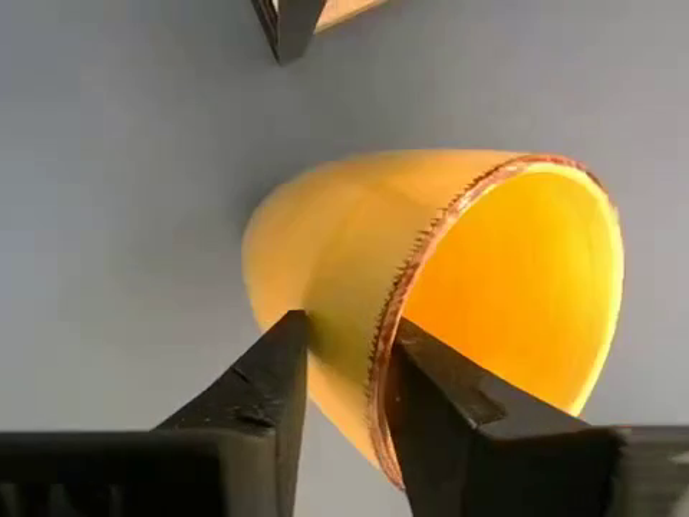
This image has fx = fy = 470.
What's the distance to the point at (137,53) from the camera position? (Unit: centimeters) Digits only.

17.5

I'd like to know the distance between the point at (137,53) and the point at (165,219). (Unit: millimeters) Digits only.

66

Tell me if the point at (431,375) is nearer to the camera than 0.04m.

no

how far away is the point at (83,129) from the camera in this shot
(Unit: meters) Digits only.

0.179

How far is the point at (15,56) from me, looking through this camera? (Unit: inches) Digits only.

6.6

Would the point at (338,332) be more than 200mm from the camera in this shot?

no

